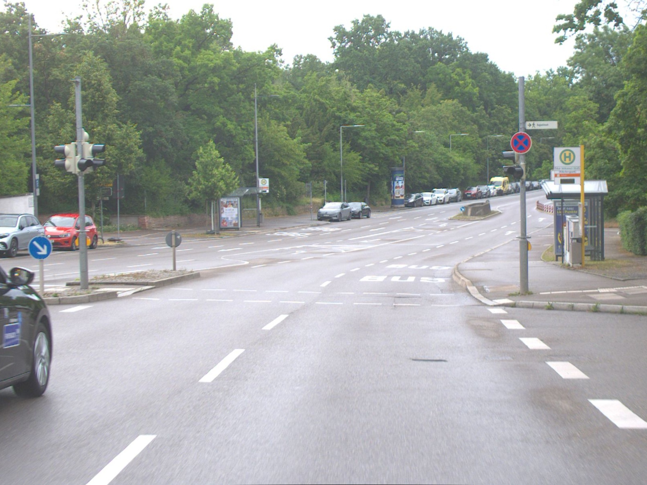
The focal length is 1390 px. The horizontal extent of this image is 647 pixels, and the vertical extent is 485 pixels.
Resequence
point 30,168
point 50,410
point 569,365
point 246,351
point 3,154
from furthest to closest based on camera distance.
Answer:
point 30,168 → point 3,154 → point 246,351 → point 569,365 → point 50,410

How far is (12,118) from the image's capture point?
220 feet

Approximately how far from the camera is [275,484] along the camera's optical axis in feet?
26.3

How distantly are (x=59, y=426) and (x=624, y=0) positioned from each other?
103ft

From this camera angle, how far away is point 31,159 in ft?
222

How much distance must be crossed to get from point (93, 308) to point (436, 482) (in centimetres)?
1588

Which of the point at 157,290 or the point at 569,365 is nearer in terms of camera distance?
the point at 569,365

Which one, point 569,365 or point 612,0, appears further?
point 612,0

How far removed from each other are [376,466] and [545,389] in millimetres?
3954

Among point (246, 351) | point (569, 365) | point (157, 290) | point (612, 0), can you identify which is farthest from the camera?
point (612, 0)

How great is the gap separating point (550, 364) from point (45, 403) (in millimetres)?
5477

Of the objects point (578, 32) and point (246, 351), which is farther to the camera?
point (578, 32)

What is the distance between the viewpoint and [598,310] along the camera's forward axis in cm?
2192

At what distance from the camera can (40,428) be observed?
33.4 ft

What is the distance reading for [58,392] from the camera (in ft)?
39.6

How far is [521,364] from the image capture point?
14386 millimetres

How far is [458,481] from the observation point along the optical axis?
823 cm

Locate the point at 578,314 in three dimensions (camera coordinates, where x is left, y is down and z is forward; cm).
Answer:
(-401, 112, 2176)

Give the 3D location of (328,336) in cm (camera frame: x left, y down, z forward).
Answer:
(-6, 121, 1788)

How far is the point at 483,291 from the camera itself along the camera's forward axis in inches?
1146

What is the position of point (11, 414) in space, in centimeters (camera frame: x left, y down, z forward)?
(230, 126, 1025)

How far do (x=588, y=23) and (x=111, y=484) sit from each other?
107 ft

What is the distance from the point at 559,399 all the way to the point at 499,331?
23.0 ft
